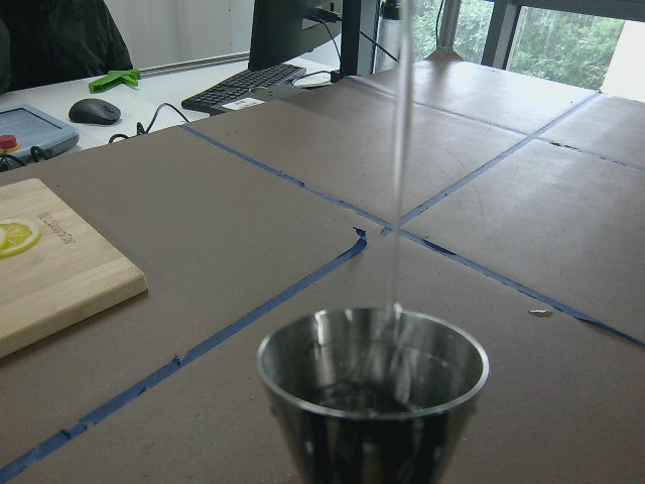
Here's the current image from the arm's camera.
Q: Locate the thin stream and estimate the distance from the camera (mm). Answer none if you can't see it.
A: 400,151, 651 mm
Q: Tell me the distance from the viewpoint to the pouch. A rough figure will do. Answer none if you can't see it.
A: none
